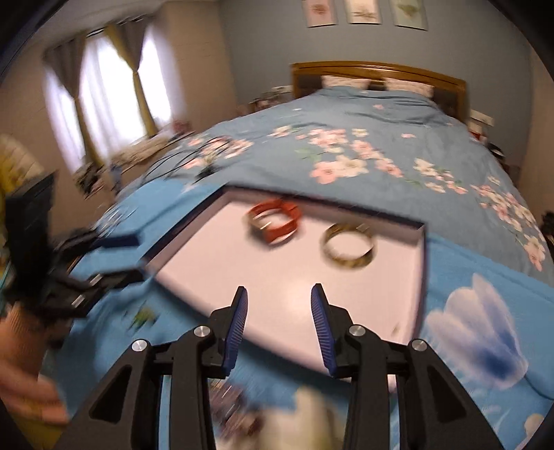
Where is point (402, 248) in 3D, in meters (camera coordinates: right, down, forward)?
(0.148, 0.010, 0.223)

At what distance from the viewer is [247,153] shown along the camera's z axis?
63.8cm

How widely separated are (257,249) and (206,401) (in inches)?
8.39

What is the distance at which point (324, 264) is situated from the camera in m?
0.225

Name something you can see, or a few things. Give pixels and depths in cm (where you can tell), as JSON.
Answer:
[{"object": "curtained window", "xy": [107, 93]}, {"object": "headboard", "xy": [377, 70], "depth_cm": 133.6}]

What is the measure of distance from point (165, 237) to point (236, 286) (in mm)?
123

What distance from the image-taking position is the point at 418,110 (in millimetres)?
1094

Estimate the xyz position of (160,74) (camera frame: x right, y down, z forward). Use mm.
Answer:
(-1448, -2042, 1718)

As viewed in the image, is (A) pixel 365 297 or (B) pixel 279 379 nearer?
(B) pixel 279 379

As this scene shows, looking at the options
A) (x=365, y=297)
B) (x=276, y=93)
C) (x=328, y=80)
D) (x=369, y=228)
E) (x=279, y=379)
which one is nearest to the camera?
(x=279, y=379)

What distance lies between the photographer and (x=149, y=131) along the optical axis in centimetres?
193.6

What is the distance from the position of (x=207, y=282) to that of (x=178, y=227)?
9.7 centimetres

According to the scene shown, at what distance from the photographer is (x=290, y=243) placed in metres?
0.256

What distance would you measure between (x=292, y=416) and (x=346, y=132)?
850 millimetres

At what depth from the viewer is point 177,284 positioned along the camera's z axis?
0.769 ft

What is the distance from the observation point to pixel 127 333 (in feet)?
0.606

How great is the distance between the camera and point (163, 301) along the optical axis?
8.53 inches

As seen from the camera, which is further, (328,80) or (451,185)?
(328,80)
